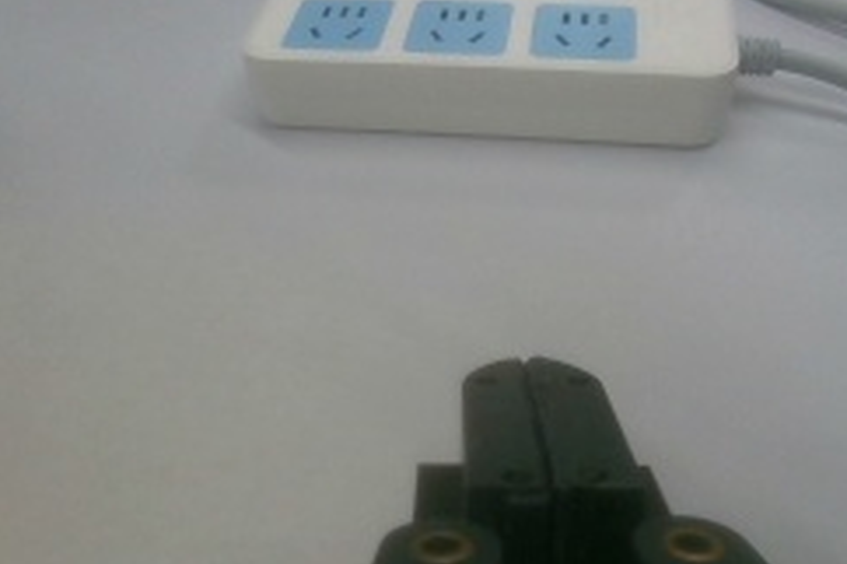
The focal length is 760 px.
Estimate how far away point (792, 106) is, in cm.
27.3
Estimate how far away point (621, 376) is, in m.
0.20
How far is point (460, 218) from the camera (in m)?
0.24
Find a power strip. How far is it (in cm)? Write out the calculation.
Location: (449, 47)
Endpoints: (250, 38), (736, 59)
Apparent size = √((736 - 250)² + (59 - 38)²) = 486 px
True size ≈ 16.1 cm
Distance = focal length · true size / apparent size = 760 · 16.1 / 486 = 25.2 cm
